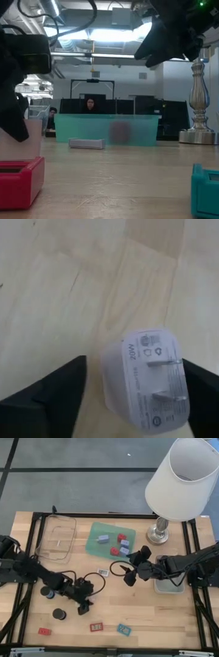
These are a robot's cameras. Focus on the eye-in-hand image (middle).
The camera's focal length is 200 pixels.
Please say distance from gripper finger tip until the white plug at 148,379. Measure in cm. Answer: My estimate: 3.1 cm.
